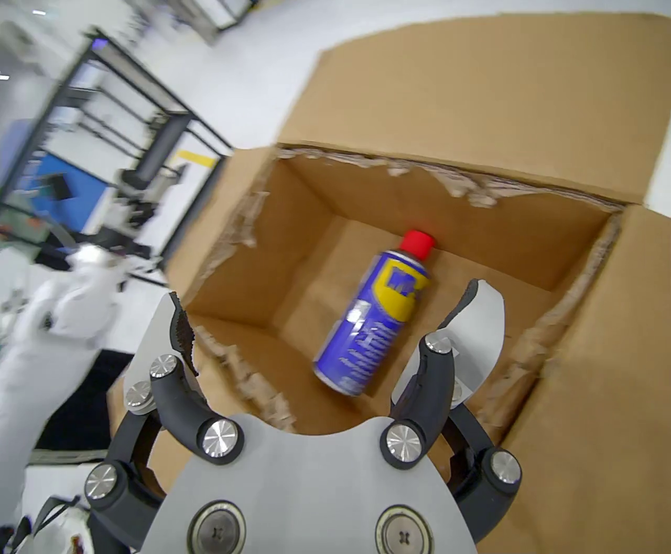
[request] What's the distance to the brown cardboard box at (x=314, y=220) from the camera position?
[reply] 0.380 m.
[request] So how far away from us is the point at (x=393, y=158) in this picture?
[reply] 0.191 m.
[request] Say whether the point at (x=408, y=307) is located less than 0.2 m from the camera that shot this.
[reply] No.
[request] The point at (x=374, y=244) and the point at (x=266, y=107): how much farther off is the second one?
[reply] 1.802 m.
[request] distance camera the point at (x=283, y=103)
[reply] 2.031 m.
